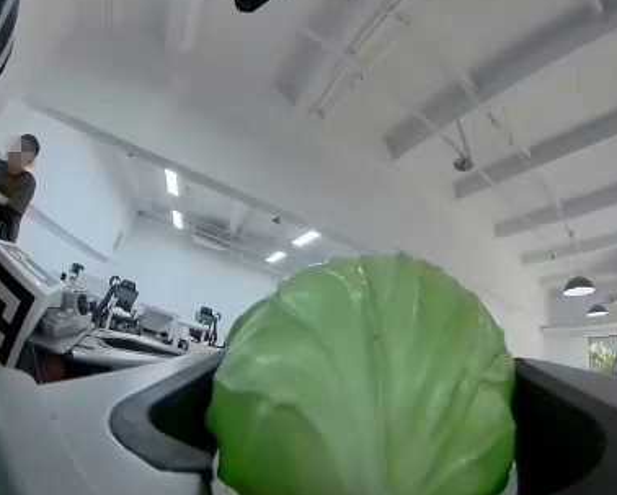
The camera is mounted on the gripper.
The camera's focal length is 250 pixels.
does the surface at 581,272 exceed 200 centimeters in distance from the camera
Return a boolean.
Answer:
True
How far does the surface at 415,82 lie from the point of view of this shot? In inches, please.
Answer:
81.4
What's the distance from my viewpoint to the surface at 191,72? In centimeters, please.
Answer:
216.4
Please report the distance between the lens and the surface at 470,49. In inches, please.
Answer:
60.4
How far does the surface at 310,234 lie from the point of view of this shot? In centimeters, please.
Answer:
447.8
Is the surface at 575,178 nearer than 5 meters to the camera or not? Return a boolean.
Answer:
True
